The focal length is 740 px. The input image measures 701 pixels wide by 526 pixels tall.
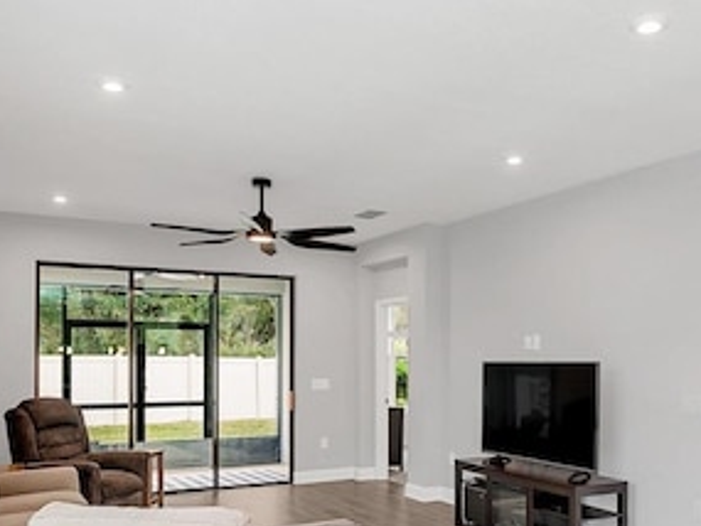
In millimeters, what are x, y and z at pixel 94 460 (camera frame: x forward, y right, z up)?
(5944, -2066, -1629)

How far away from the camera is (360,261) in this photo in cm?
870

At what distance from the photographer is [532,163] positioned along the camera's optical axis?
520cm

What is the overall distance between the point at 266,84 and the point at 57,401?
3.87 meters

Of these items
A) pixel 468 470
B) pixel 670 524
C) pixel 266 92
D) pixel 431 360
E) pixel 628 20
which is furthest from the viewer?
pixel 431 360

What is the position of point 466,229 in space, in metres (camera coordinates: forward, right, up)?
(7.17, 1.14, 0.29)

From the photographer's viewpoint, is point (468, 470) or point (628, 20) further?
point (468, 470)

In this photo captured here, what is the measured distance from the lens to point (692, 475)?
4.65 meters

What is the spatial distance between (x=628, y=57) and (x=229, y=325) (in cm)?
571

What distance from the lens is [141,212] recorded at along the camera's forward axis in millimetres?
6972

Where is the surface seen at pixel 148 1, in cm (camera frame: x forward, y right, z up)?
(300, -75, 97)

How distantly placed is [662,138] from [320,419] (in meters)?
5.17

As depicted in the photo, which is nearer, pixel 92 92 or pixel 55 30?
pixel 55 30

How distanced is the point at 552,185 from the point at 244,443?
14.8 ft

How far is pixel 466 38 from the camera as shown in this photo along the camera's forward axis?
10.7 ft

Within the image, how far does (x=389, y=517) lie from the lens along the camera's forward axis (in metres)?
6.38

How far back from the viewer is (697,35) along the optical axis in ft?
10.4

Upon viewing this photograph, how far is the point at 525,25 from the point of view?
3129mm

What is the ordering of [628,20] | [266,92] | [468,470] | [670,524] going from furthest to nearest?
[468,470] → [670,524] → [266,92] → [628,20]

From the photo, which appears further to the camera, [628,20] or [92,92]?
[92,92]

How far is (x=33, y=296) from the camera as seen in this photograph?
23.8 feet

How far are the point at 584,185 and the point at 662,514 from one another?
2552 mm

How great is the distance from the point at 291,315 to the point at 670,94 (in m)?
5.36
